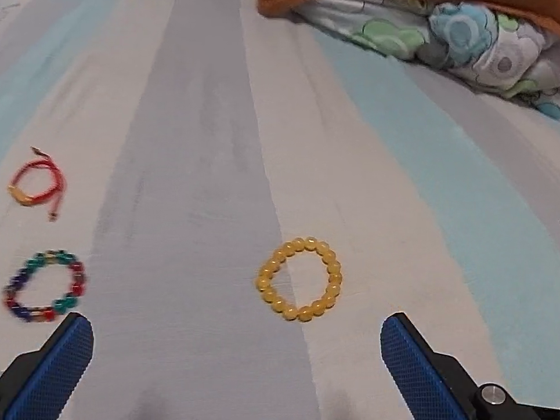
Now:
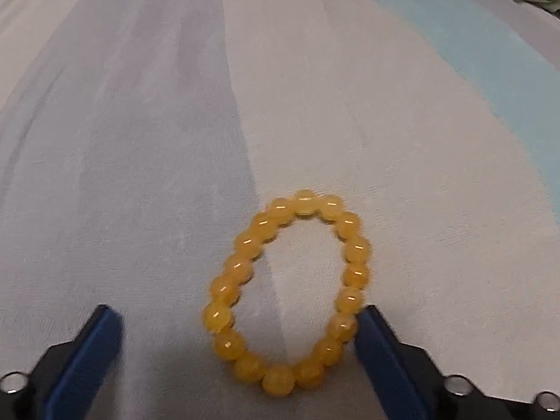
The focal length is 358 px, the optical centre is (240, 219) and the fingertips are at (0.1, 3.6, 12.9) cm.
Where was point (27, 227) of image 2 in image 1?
[155, 242]
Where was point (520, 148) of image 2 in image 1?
[435, 216]
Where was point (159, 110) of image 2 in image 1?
[226, 188]
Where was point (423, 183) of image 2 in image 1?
[371, 237]
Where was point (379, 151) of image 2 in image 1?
[348, 219]
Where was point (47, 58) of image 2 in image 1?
[138, 136]
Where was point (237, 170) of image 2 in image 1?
[271, 220]
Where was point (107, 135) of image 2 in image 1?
[197, 198]
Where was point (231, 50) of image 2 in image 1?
[264, 151]
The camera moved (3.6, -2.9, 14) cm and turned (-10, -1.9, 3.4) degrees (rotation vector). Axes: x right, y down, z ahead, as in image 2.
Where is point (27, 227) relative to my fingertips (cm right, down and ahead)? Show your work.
Same point in image 1: (155, 242)
Lens distortion: too large to triangulate
Depth by eye ~ 13.5 cm
Right of the camera ~ -9.2 cm
Down from the camera ~ 0.4 cm
Offset = (right, down, depth) - fingertips = (-9.2, 0.4, 13.5) - (0.1, 3.6, 12.9) = (-9.3, -3.2, 0.6) cm
Would closing now pinch that exact spot? no
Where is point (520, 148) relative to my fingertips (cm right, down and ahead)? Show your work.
Same point in image 1: (435, 216)
Lens distortion: too large to triangulate
Depth by eye ~ 15.5 cm
Right of the camera ~ 16.0 cm
Down from the camera ~ -4.0 cm
Offset = (right, down, depth) - fingertips = (16.0, -4.0, 15.5) - (0.1, 3.6, 12.9) = (15.9, -7.6, 2.6) cm
Would closing now pinch that exact spot? no
